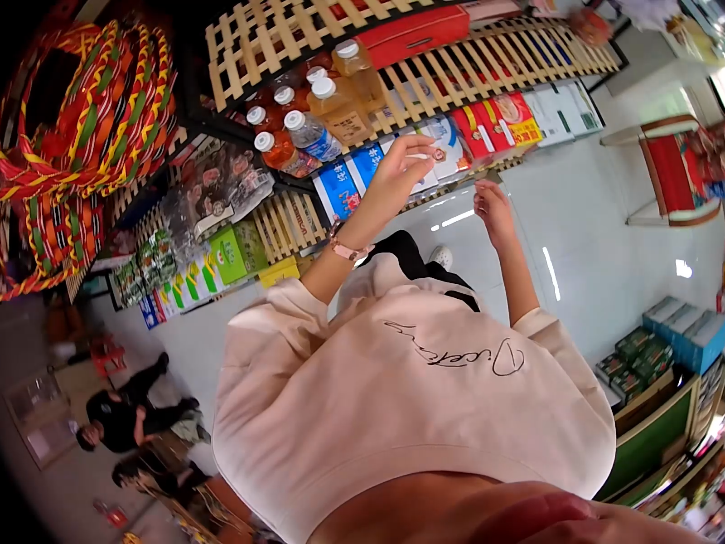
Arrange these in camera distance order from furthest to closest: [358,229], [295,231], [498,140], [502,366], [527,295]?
[295,231], [498,140], [527,295], [358,229], [502,366]

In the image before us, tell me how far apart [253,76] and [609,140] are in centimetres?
186.8

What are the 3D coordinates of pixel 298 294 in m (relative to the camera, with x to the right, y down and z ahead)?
(-0.088, 0.030, 0.375)

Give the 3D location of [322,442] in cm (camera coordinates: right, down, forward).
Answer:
(-3.2, 12.2, 17.2)

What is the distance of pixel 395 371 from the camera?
23.7cm

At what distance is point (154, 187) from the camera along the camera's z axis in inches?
29.66

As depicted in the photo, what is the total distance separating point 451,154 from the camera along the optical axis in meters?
0.74

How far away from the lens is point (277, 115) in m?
0.53

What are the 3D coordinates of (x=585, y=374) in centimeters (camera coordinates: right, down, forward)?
(28.2, 13.3, 25.4)

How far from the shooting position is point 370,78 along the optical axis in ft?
1.60

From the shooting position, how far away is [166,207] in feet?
2.78

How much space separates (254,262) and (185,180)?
42.2 centimetres

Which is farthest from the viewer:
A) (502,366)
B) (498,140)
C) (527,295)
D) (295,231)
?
(295,231)

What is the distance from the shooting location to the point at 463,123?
65.2 centimetres

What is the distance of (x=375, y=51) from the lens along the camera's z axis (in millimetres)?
611

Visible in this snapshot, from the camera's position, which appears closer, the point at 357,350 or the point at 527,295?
the point at 357,350

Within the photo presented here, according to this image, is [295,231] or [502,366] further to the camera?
[295,231]

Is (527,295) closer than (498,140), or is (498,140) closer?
(527,295)

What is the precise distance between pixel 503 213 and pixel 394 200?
249 millimetres

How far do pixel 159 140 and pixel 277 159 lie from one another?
27.6 centimetres

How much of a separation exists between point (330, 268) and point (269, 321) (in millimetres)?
108

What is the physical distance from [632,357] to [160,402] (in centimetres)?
382.6

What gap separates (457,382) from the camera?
233 millimetres
